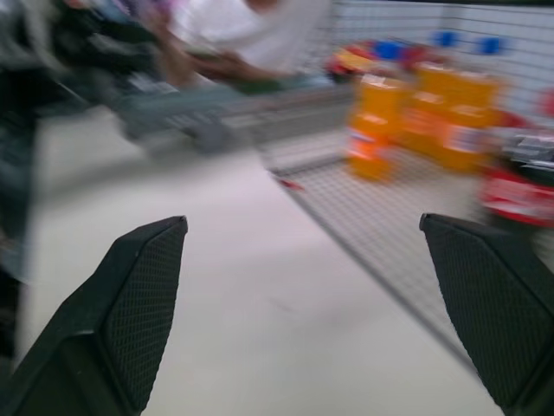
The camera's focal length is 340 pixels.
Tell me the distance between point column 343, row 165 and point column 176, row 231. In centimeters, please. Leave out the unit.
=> 40
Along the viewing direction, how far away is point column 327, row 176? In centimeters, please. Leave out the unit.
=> 44
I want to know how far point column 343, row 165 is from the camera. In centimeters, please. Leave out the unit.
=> 46
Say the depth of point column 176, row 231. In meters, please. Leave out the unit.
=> 0.09
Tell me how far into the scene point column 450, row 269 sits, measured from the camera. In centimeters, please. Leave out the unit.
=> 9
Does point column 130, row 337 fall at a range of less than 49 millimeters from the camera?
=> no
